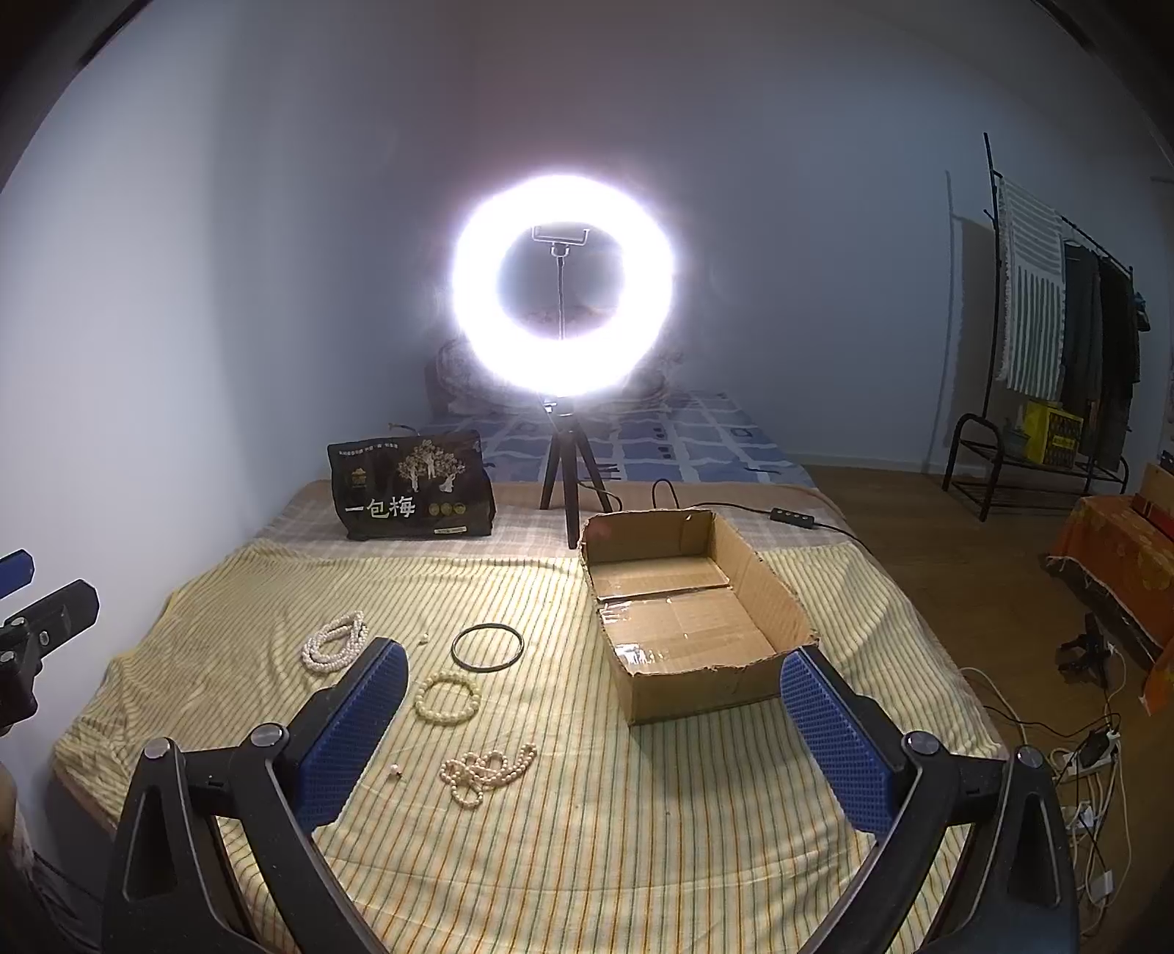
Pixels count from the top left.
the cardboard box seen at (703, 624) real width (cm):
18
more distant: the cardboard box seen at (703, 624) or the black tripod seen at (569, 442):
black tripod
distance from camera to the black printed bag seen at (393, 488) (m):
0.60
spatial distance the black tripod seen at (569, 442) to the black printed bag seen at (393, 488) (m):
0.26
